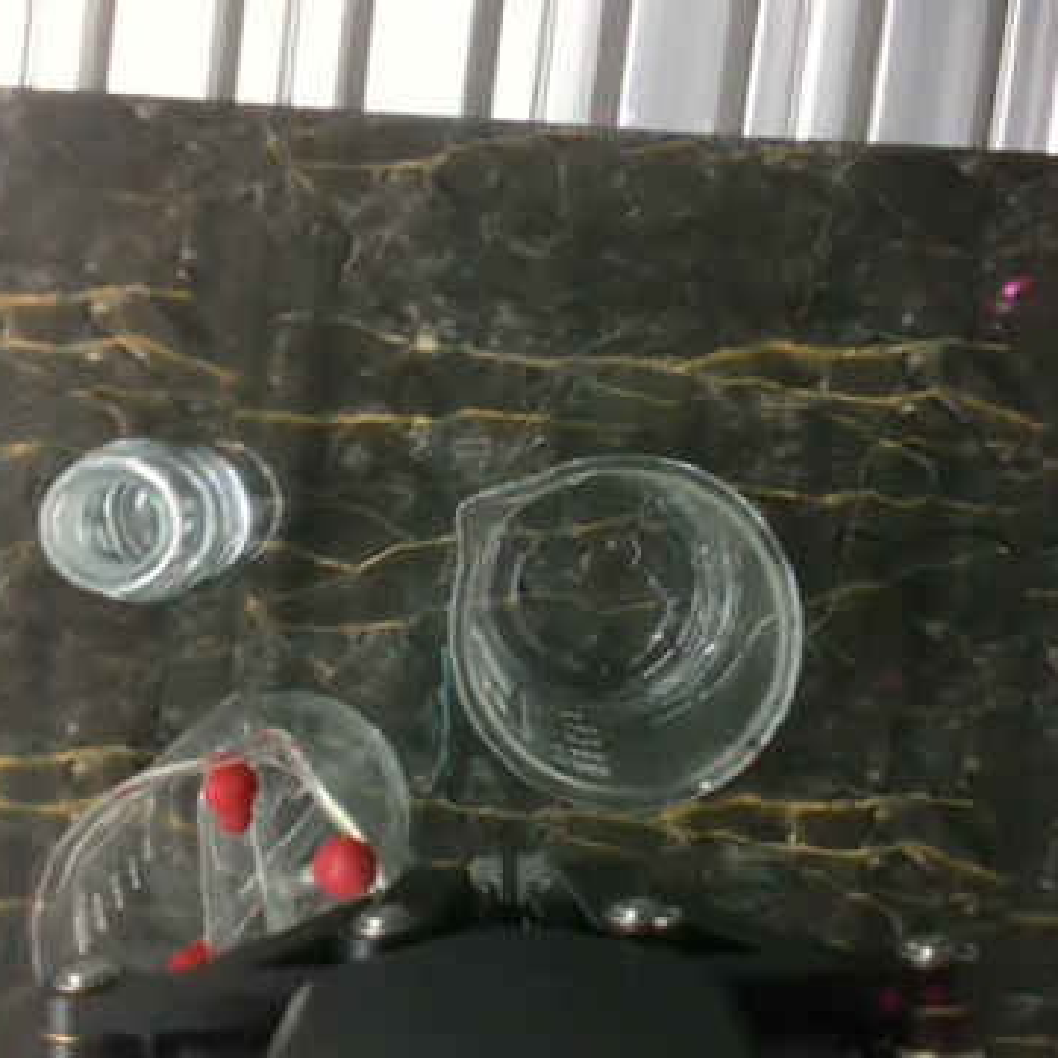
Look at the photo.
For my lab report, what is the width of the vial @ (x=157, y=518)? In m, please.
0.043
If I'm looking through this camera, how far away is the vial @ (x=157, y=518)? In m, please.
0.347
